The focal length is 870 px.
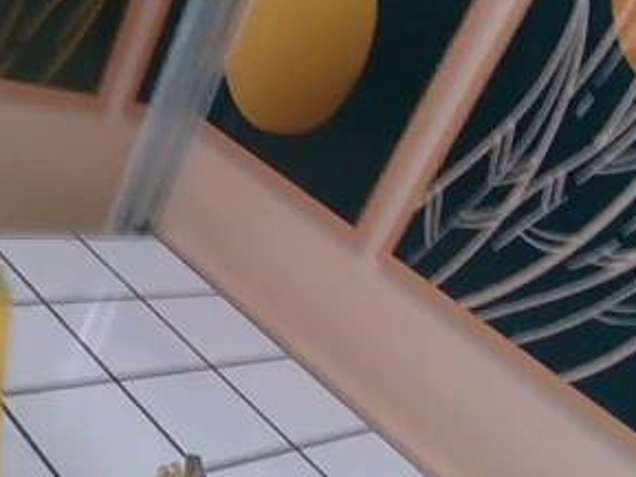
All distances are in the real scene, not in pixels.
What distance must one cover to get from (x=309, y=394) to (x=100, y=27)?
0.379 metres

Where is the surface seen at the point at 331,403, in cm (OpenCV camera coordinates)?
(1.1, 13.6, 71.8)

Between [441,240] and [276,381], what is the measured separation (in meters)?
0.175

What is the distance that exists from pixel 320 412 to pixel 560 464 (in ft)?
0.595

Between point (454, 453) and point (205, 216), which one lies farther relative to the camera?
point (205, 216)

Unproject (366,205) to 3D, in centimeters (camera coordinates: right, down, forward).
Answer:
(3.9, -2.7, 77.6)

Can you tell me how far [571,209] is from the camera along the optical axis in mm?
673

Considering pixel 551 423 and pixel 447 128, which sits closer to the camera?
pixel 551 423

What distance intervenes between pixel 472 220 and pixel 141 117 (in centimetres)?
35.4

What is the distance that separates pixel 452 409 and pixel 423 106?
0.247 meters

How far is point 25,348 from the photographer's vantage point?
0.583 meters

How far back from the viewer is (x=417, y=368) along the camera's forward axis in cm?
74.0

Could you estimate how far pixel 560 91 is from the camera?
0.681 metres

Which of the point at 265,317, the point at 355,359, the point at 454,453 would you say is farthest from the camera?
the point at 265,317

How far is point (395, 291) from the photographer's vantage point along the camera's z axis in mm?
755

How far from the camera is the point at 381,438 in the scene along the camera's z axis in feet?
2.306

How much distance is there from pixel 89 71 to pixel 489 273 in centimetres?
40.0

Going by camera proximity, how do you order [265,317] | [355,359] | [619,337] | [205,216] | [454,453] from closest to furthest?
[619,337]
[454,453]
[355,359]
[265,317]
[205,216]

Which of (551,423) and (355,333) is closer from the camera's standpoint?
(551,423)

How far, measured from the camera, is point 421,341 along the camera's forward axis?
0.739 metres

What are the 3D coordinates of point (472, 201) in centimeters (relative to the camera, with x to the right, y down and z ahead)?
(11.8, -2.7, 71.9)

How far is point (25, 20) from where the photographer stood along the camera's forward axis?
729 mm

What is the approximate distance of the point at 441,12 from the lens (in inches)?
29.14
